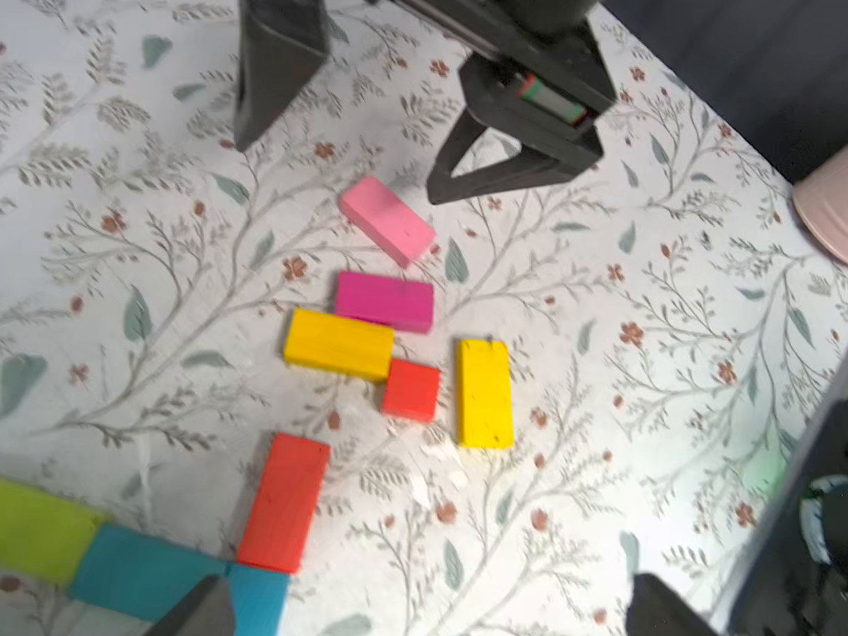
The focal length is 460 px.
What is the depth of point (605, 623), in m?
0.260
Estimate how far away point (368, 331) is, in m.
0.272
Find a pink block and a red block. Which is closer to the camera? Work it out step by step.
Pink block: pixel (373, 206), depth ≈ 30.1 cm
Red block: pixel (300, 457), depth ≈ 24.0 cm
Comparison: 24.0 < 30.1
Answer: red block
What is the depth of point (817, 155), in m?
0.457
